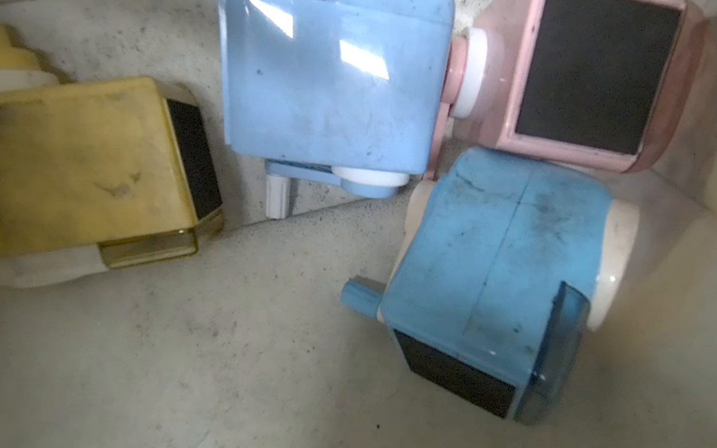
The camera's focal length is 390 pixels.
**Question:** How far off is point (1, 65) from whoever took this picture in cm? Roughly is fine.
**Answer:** around 15 cm

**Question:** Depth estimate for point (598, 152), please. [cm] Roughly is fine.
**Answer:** around 12 cm

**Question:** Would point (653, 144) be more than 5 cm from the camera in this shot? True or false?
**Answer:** true

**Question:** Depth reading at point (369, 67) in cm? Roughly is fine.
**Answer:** around 13 cm

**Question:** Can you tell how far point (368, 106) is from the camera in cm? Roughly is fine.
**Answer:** around 13 cm

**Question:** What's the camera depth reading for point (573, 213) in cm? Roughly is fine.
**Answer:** around 12 cm

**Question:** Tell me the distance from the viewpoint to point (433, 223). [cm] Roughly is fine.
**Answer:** around 12 cm

